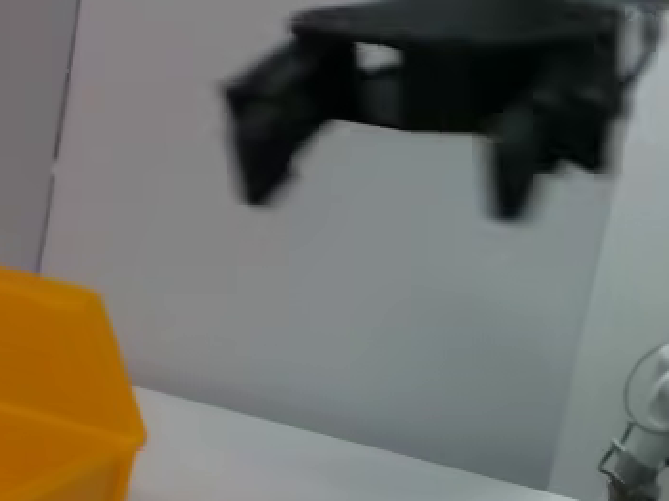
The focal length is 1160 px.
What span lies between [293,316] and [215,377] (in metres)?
0.07

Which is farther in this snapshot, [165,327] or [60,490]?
[165,327]

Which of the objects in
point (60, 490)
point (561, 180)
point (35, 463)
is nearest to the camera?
point (60, 490)

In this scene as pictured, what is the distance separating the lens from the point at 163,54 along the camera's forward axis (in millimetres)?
835

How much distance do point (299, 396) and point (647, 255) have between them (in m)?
1.64

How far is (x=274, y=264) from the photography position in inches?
32.60

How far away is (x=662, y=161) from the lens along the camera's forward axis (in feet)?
7.61

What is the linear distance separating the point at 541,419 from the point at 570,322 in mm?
71

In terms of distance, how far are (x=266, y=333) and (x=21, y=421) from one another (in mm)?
319

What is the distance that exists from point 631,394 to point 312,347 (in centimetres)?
126.5

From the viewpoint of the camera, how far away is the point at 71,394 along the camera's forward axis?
523 mm

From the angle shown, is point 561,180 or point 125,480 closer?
point 125,480

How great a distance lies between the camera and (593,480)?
2.38 metres

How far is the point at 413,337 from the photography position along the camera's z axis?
81.0 centimetres

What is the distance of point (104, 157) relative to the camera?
0.85 metres

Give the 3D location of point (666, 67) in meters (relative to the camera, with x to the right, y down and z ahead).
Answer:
(0.658, -0.363, 2.305)

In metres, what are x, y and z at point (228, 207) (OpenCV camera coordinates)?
(-0.075, -0.030, 0.833)

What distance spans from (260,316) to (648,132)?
1662 millimetres

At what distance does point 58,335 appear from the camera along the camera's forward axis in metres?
0.52

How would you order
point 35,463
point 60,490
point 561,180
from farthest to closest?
point 561,180 → point 35,463 → point 60,490

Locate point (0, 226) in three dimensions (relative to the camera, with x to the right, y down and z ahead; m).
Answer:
(-0.226, -0.016, 0.810)

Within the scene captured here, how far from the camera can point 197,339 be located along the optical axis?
33.17 inches

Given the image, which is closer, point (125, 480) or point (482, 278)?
point (125, 480)
